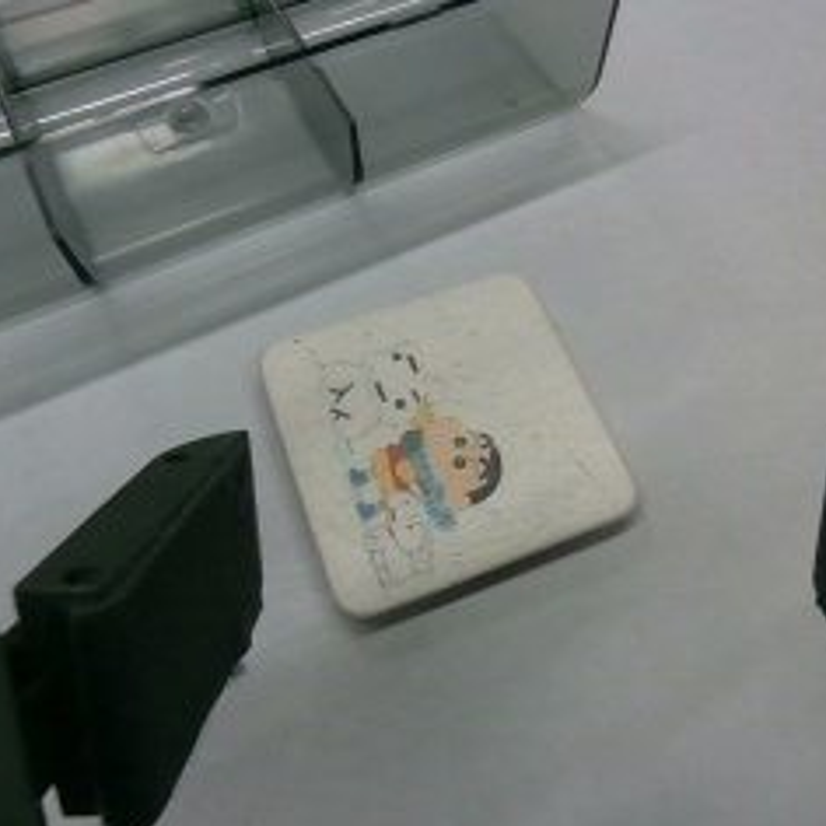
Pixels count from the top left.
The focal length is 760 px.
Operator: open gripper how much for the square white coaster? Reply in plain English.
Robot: roughly 2.4 inches
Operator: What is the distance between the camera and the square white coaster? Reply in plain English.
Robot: I'd say 5.9 inches.
